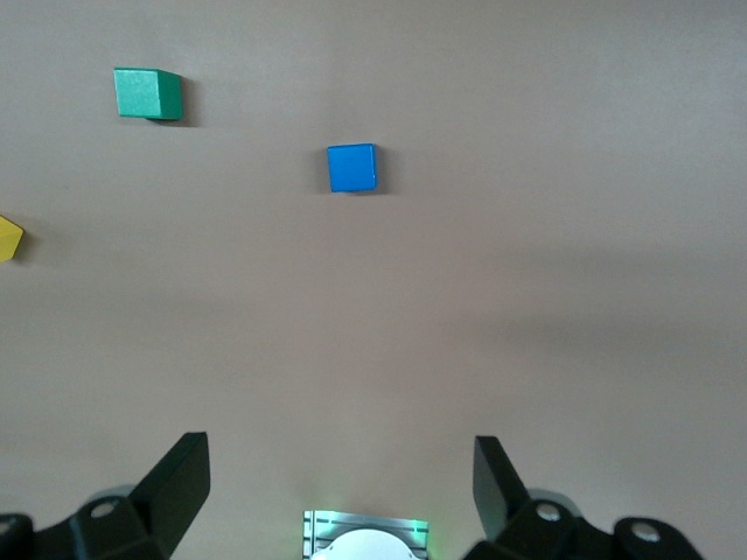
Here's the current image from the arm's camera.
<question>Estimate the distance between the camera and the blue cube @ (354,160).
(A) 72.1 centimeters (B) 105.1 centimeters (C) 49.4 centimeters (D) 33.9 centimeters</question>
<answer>C</answer>
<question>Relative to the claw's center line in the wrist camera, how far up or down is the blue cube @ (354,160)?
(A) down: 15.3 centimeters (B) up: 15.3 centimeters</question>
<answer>B</answer>
